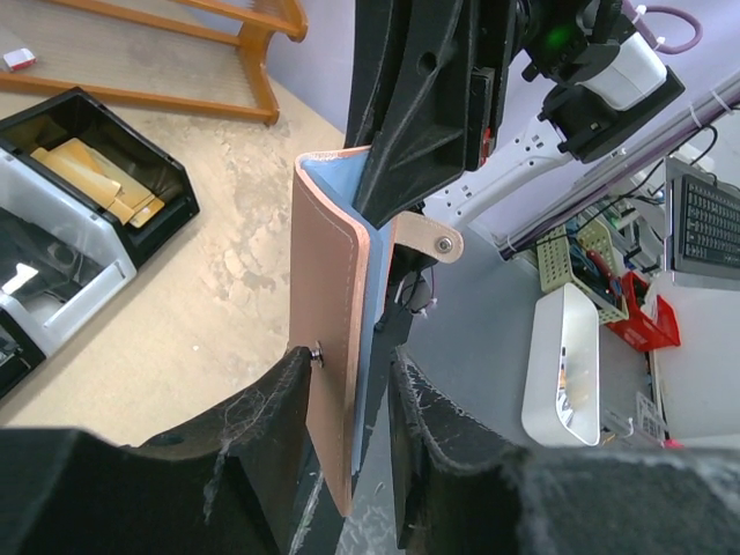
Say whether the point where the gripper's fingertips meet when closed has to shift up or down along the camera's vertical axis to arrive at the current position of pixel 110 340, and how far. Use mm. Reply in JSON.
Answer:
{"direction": "down", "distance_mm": 38}

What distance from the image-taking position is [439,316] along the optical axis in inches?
30.73

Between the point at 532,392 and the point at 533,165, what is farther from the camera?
the point at 532,392

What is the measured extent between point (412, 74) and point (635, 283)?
3.203 m

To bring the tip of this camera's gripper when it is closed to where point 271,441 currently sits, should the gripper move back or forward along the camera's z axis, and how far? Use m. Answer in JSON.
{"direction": "back", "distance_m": 0.060}

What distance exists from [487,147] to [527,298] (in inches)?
30.99

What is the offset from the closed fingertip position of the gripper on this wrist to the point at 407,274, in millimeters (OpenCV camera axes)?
(62, -36, 615)

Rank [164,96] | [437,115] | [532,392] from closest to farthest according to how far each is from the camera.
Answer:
1. [437,115]
2. [164,96]
3. [532,392]

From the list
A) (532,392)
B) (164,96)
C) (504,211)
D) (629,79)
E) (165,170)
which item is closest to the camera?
(629,79)

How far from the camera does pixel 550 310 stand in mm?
902

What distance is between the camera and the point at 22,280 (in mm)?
435

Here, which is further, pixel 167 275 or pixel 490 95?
pixel 167 275

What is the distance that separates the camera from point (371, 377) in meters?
0.634

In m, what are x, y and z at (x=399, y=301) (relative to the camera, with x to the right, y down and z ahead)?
(0.038, 0.032, 0.733)

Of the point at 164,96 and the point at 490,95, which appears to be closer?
the point at 490,95

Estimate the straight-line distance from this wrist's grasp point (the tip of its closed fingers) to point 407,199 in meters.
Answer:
0.100

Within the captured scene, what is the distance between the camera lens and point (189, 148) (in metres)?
0.647

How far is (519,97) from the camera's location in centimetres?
77.2

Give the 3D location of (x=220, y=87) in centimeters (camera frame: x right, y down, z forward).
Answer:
(-25.9, -32.2, 74.2)

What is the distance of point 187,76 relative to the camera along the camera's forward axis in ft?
2.334

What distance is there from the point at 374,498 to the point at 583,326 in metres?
0.579

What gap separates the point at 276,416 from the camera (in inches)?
3.63

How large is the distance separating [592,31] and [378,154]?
19.5 cm

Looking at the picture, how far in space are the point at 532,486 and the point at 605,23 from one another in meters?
0.331

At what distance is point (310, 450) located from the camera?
1.759 ft

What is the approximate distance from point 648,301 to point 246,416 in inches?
134.95

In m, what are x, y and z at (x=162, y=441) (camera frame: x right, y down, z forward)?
(-0.035, 0.026, 0.073)
